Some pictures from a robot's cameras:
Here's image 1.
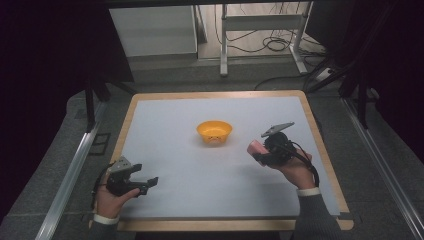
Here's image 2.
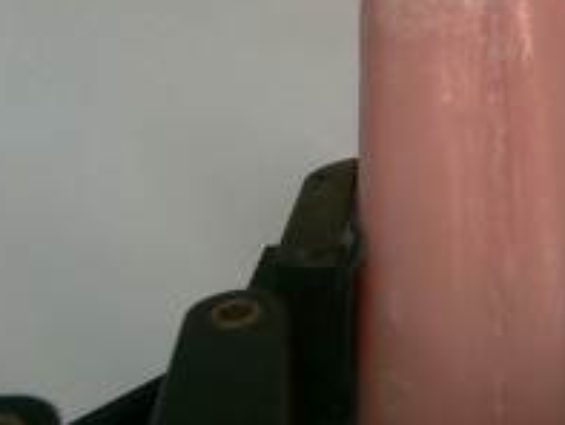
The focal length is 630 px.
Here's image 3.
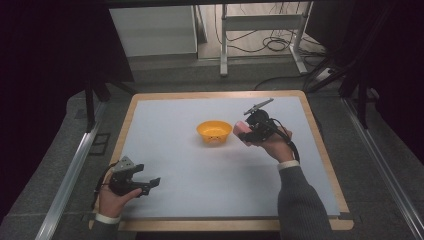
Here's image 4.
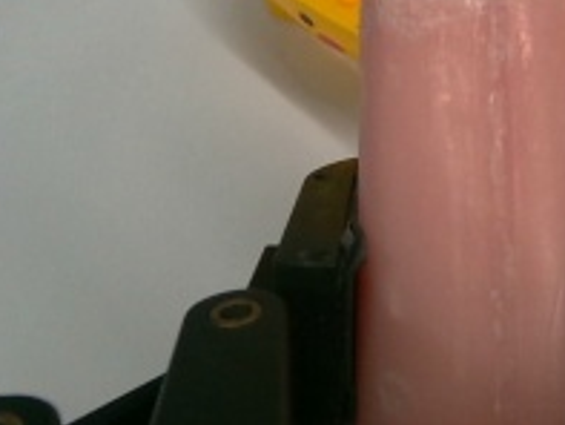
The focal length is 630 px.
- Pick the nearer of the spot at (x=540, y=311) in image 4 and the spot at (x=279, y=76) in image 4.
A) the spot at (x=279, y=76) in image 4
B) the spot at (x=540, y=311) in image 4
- B
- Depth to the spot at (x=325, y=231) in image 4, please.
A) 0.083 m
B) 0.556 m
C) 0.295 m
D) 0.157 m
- A
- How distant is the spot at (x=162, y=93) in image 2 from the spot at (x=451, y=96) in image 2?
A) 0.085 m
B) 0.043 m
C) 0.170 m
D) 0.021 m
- C
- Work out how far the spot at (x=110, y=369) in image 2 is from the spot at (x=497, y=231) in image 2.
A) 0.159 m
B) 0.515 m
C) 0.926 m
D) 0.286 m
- A
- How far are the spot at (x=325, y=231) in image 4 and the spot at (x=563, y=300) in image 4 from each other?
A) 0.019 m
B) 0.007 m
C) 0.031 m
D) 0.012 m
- C
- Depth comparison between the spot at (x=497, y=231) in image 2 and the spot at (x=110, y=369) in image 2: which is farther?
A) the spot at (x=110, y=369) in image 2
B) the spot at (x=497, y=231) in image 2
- A
